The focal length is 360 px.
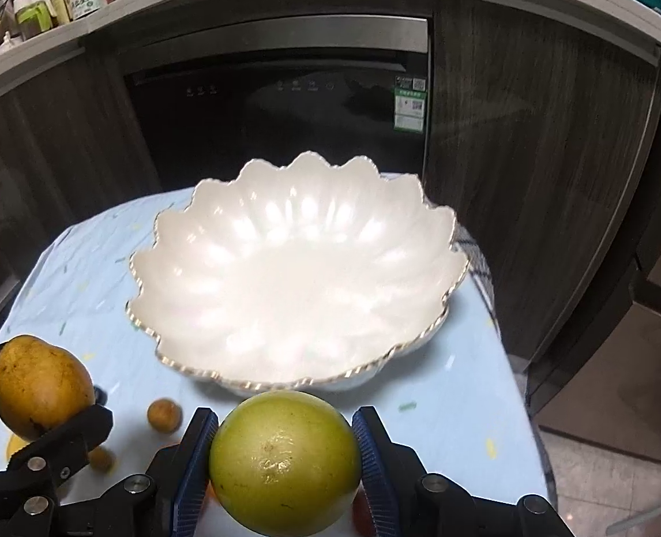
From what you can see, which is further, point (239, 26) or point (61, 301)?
point (239, 26)

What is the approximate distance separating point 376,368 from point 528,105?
0.414 m

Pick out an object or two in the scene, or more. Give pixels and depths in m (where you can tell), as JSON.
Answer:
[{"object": "green citrus", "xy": [285, 464], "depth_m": 0.077}, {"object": "white scalloped bowl", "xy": [186, 355]}]

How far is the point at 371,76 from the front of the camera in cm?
45.1

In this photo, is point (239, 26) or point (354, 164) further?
point (239, 26)

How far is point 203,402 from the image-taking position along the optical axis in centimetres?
25.2

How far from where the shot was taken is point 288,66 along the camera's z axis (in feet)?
1.571

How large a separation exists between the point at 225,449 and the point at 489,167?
51.4 centimetres

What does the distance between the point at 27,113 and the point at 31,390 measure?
631 mm

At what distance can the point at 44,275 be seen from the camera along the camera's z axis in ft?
1.215

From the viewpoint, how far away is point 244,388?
188mm

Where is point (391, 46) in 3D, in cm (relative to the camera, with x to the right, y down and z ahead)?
(9.0, -30.0, 40.8)

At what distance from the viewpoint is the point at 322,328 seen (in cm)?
29.5

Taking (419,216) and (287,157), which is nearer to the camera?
(419,216)

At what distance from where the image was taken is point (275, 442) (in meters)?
0.081

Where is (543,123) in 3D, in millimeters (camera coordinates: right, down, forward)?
(291, -206, 392)

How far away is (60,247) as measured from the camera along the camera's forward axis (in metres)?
0.410

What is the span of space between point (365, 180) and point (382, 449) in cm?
31.8
